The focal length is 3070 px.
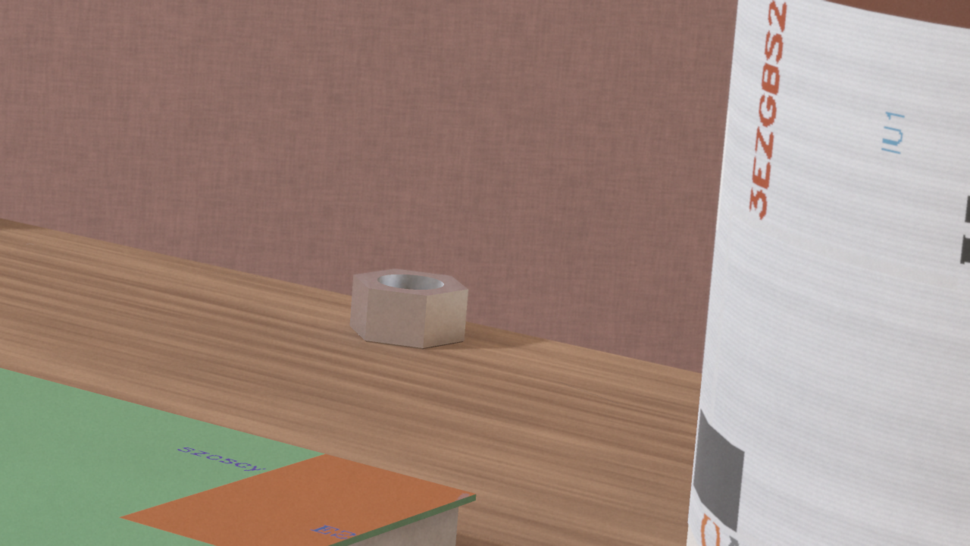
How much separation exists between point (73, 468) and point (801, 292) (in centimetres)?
16.1

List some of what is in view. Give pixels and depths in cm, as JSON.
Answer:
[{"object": "nut", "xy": [408, 309], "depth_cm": 56.5}]

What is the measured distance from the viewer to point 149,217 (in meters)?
2.737

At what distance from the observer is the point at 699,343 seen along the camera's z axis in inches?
112.04

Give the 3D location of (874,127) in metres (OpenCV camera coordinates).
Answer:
(0.037, -0.014, 0.290)

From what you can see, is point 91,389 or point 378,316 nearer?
point 91,389

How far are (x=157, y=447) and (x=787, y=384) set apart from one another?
0.536ft

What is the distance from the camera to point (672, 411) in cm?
53.6

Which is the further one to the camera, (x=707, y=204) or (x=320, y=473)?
(x=707, y=204)

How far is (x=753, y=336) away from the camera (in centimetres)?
30.8

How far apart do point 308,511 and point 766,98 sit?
5.37 inches

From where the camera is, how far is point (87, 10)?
268.8 cm

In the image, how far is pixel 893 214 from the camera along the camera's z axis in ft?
0.951

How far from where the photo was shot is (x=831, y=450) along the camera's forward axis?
0.977ft

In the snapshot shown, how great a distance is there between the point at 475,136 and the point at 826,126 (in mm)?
2475

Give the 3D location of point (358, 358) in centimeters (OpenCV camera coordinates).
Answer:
(-2.3, 1.5, 55.5)

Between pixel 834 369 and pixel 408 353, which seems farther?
pixel 408 353

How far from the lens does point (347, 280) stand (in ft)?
9.118
